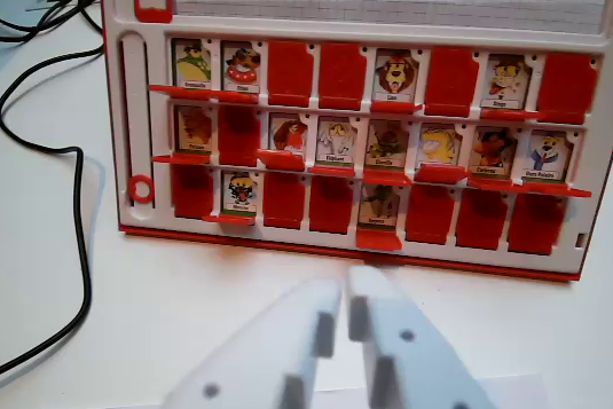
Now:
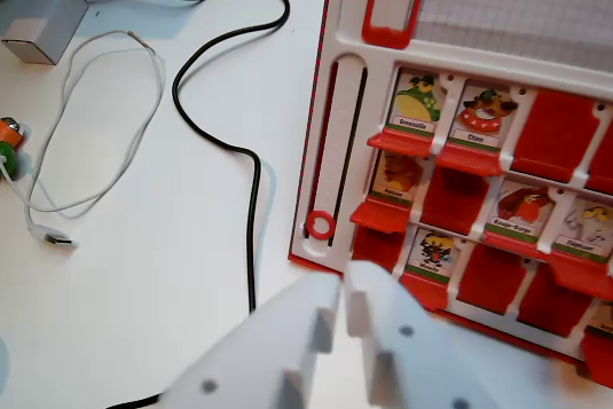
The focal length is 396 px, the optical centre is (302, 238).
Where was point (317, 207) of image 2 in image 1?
[135, 173]
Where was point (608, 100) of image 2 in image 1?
[313, 39]
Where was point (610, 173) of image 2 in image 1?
[331, 93]
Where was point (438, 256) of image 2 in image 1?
[244, 195]
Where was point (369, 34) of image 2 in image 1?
[140, 14]
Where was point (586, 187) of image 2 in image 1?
[320, 107]
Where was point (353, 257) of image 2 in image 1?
[175, 211]
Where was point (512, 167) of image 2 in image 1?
[270, 102]
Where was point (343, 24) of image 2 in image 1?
[119, 9]
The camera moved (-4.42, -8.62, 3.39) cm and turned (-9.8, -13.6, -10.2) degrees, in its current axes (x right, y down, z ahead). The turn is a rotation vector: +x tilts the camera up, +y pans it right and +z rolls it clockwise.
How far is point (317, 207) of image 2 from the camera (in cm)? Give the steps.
In image 1: (135, 173)
Lens distortion: small
Corrected for the turn = (135, 173) rotated by (9.8, 13.6, 10.2) degrees = (251, 87)
Disparity in y = 87 - 207 = -120 px
Pixels from centre = 87 - 238 = -151 px
Depth = (focal length * move down - pixels from centre * move ahead) / disparity = (396 * (-8.62) - (-151) * 3.39) / (-120) = (-3413.52 - (-511.89)) / (-120) = -2901.63 / (-120) = 24.2 cm
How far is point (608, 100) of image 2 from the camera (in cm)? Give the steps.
In image 1: (313, 39)
Lens distortion: small
Corrected for the turn = (313, 39) rotated by (9.8, 13.6, 10.2) degrees = (465, -53)
Disparity in y = -53 - 100 = -153 px
Pixels from centre = -53 - 238 = -291 px
Depth = (focal length * move down - pixels from centre * move ahead) / disparity = (396 * (-8.62) - (-291) * 3.39) / (-153) = (-3413.52 - (-986.49)) / (-153) = -2427.03 / (-153) = 15.9 cm
